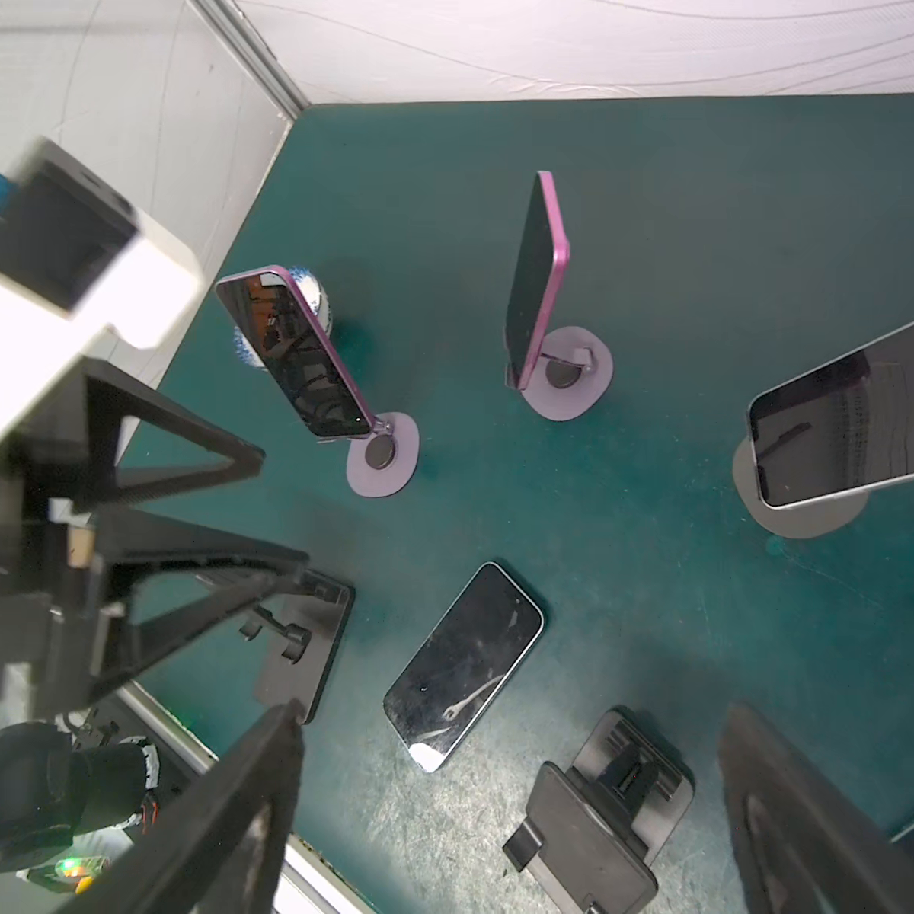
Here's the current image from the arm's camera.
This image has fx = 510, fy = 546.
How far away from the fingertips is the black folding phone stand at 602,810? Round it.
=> 20 cm.
